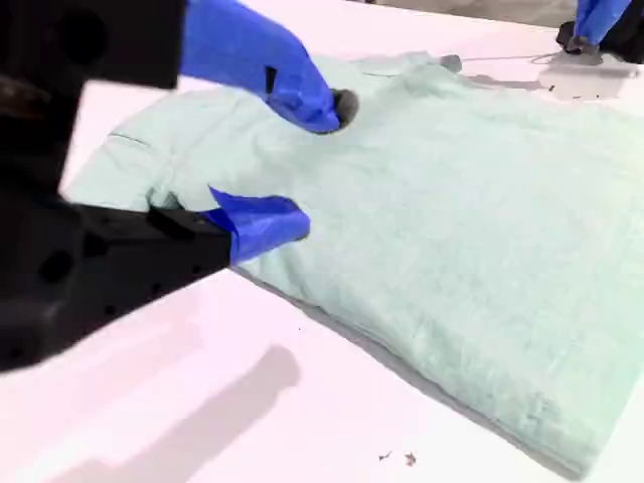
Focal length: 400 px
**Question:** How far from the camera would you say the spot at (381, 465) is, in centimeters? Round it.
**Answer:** Maybe 10 centimeters.

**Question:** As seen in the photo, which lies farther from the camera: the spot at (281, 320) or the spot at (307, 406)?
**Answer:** The spot at (281, 320), it's more distant.

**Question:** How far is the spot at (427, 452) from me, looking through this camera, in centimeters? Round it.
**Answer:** The spot at (427, 452) sits about 10 centimeters away.

